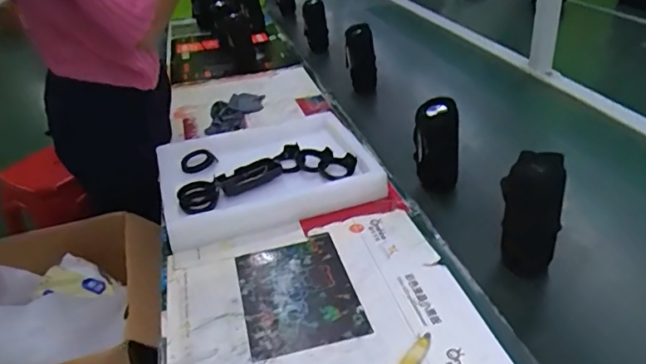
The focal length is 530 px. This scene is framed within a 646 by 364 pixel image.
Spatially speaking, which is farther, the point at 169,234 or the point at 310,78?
the point at 310,78

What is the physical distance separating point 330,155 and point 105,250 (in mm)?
471

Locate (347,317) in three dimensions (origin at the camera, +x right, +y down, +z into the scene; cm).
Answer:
(3.0, 16.7, 65.1)

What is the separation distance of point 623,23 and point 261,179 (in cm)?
160.2

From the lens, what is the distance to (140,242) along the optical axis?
1021 mm

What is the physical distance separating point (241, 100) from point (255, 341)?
30.40 inches

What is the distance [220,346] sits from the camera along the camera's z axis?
621 millimetres

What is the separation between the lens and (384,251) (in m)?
0.744

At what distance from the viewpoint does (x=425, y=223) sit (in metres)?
0.791

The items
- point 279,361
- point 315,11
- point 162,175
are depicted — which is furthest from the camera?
point 315,11

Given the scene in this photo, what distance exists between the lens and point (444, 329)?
0.622 meters

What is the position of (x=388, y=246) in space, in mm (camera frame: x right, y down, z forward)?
(93, 92, 754)

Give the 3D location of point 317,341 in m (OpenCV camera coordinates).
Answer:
(-0.006, 0.187, 0.619)

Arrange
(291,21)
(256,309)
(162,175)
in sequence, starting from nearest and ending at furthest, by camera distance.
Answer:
(256,309), (162,175), (291,21)

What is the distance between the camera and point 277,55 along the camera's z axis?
1630 millimetres

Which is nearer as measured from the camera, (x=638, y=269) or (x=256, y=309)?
(x=256, y=309)

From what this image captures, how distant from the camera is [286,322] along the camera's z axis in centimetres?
65.2

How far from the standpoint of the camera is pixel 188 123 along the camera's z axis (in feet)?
4.112

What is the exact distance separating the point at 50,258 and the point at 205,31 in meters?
1.226

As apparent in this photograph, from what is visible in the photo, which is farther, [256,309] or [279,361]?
[256,309]

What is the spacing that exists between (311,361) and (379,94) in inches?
34.06

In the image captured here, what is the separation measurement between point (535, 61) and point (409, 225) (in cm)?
78.6

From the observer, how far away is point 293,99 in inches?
51.16
